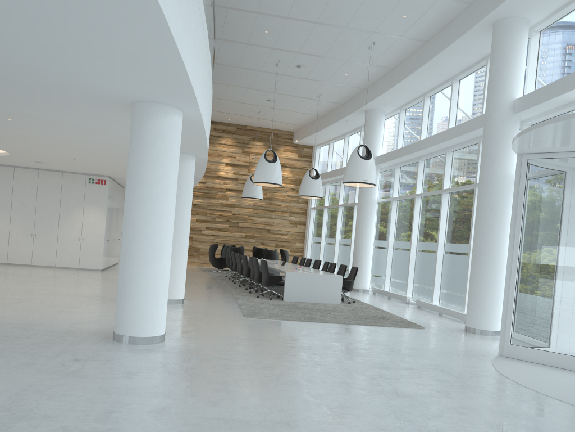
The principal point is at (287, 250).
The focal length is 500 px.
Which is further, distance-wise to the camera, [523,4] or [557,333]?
[523,4]

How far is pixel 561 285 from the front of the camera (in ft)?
23.7

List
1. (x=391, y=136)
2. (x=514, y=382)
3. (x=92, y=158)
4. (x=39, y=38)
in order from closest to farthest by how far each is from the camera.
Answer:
(x=39, y=38), (x=514, y=382), (x=92, y=158), (x=391, y=136)

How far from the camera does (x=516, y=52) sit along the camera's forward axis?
9.56 meters

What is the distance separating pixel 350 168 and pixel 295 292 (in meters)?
3.41

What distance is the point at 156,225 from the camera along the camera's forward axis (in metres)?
6.40

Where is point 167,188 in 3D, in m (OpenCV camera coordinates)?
(-1.56, -0.81, 6.46)

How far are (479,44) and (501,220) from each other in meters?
4.16

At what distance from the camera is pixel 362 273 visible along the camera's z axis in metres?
16.8

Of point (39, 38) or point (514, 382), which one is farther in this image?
point (514, 382)

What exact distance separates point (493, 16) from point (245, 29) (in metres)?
5.92

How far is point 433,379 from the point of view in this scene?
5.92 m

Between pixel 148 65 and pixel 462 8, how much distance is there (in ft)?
27.0

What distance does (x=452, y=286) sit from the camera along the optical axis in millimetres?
12529

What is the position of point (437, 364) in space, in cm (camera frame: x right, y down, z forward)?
(203, 154, 673)

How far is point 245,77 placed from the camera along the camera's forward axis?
16260 millimetres

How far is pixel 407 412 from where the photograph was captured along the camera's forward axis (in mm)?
4632

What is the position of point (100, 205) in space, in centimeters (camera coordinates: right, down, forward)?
(-603, -147, 1609)

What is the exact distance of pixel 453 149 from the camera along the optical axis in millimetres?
12813

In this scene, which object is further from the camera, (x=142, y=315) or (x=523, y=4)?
(x=523, y=4)

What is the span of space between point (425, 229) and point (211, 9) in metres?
8.89

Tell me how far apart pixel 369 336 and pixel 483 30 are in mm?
6777

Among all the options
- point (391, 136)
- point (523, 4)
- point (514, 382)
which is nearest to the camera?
point (514, 382)
